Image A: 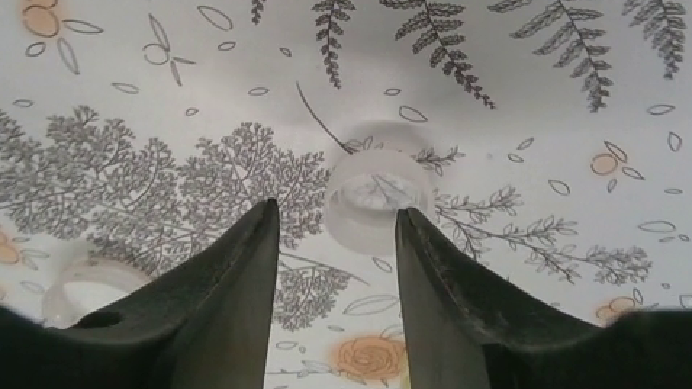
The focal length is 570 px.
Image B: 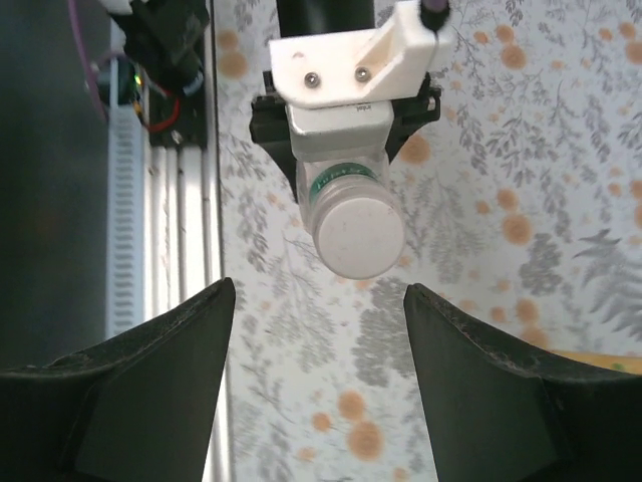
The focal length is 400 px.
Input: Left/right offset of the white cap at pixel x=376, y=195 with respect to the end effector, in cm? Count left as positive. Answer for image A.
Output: -1.2
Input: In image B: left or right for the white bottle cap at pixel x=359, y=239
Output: right
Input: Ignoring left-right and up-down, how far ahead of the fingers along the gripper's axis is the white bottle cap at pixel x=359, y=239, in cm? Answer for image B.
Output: 2.5
